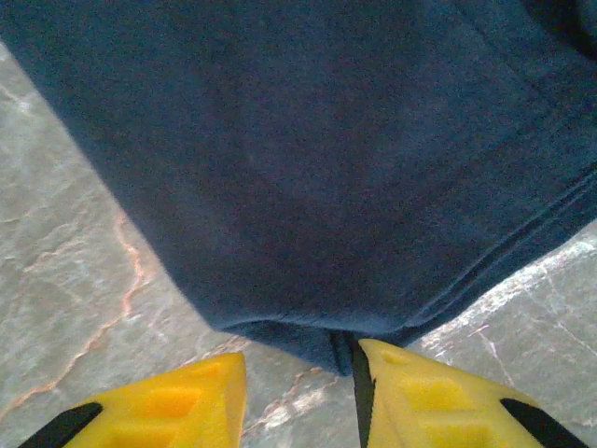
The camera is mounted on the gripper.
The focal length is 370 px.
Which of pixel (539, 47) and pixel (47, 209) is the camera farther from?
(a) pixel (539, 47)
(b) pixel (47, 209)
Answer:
b
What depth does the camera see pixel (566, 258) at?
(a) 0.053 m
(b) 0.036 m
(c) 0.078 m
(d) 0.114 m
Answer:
d
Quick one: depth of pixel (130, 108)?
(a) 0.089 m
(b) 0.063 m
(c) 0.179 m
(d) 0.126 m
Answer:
d
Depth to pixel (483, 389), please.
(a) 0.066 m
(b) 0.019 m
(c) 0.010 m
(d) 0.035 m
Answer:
a
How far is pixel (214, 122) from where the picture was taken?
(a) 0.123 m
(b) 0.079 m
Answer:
a
